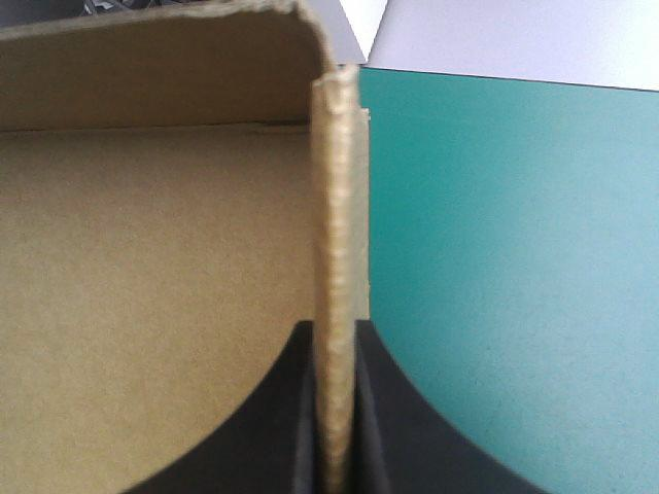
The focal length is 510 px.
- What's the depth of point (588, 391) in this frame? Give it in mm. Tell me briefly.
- Measured from the camera, point (588, 391) is 345 mm away.
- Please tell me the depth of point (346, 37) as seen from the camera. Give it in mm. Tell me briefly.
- From the lens, point (346, 37) is about 1452 mm away.
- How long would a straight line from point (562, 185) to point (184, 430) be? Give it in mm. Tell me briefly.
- Measured in 3D, the distance from point (562, 185) to point (184, 430) is 350 mm.
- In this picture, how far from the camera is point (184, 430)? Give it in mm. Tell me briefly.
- Measured from the camera, point (184, 430) is 190 mm away.
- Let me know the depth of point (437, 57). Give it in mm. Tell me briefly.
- The depth of point (437, 57) is 1362 mm.
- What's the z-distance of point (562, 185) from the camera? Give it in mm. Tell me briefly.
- Point (562, 185) is at a depth of 417 mm.
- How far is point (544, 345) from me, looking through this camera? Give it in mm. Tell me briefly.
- Point (544, 345) lies at roughly 368 mm from the camera.
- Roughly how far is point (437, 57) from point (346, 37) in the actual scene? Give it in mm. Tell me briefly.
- The segment joining point (437, 57) and point (346, 37) has a length of 269 mm.
